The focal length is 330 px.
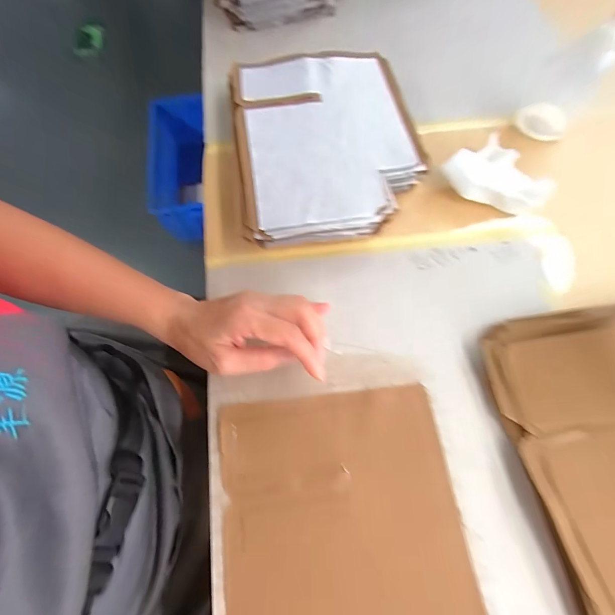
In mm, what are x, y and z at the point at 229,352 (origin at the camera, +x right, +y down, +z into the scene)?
(-64, 37, 266)

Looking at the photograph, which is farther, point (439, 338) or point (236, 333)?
point (439, 338)

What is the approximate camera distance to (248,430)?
0.952 feet

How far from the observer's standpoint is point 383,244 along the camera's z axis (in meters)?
0.35

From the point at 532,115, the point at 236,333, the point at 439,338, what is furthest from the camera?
the point at 532,115

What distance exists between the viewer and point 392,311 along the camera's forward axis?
0.34 m

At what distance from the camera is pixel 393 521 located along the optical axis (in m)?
0.27

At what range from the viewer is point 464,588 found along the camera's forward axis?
0.25 metres

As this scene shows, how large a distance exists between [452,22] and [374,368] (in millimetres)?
740

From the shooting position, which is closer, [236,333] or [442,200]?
[236,333]

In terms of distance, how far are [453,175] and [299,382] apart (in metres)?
0.28

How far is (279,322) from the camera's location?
0.26m

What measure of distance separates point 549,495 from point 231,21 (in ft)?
2.24

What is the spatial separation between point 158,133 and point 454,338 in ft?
3.96

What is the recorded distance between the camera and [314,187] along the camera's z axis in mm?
329

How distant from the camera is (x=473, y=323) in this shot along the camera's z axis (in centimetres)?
32.8

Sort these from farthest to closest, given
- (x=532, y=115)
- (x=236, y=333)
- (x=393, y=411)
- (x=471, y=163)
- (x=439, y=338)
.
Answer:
(x=532, y=115)
(x=471, y=163)
(x=439, y=338)
(x=393, y=411)
(x=236, y=333)

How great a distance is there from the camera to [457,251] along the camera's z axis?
13.85 inches

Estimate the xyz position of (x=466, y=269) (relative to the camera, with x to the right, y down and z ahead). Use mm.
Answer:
(169, -41, 347)

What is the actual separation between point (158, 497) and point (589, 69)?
61.9 centimetres

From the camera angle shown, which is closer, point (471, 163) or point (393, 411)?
point (393, 411)

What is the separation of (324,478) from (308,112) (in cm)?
37.1

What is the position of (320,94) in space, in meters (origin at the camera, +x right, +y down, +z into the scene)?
(0.015, -0.243, 0.372)
